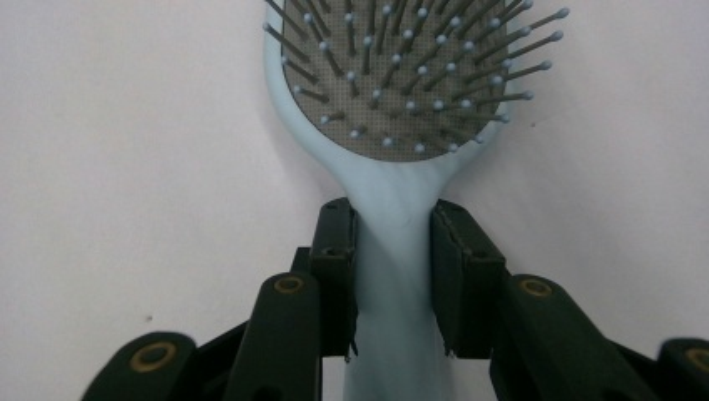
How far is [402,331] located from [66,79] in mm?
135

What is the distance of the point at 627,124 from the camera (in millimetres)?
114

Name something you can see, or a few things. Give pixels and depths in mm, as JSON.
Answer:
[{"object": "handle", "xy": [393, 276], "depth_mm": 83}]

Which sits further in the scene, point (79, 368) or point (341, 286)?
point (79, 368)

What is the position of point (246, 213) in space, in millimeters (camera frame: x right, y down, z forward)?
(-34, 4, 116)

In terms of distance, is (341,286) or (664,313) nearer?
(341,286)

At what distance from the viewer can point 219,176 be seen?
0.385 ft

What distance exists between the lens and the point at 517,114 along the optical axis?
0.379ft

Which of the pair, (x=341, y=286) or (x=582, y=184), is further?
(x=582, y=184)

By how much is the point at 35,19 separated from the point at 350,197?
0.13 m

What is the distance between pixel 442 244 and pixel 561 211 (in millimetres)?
57

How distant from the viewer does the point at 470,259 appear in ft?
0.22

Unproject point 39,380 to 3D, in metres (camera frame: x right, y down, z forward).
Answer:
(-0.100, 0.057, 0.115)

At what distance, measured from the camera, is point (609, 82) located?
4.54 inches

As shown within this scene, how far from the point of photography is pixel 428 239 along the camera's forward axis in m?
0.09

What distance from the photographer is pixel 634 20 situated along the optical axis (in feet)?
0.38

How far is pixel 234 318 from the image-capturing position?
114mm

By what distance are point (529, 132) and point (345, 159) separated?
0.218 ft
